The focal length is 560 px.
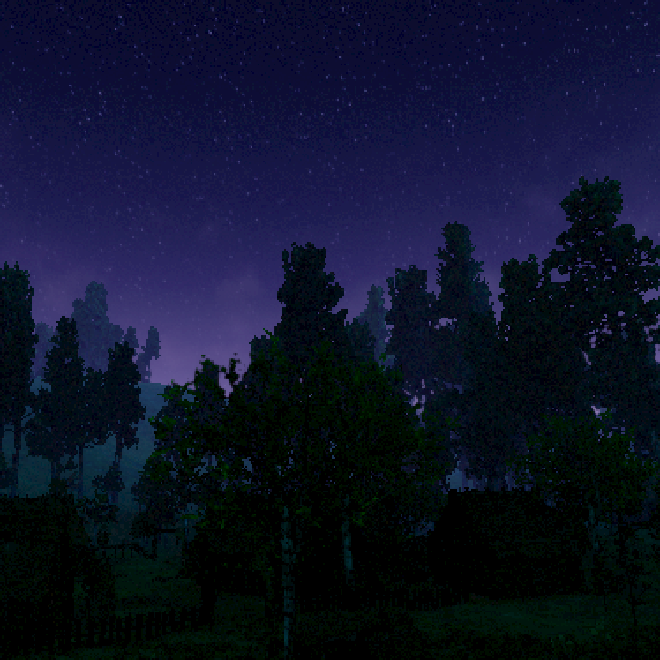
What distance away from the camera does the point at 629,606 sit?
137 feet

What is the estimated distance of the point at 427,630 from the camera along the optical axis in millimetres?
29641

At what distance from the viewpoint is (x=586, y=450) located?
48.0 meters

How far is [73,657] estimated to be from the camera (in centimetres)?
2295

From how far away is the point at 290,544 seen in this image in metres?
16.5

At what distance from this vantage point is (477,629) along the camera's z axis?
34.1 metres

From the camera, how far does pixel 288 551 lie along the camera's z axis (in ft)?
53.9
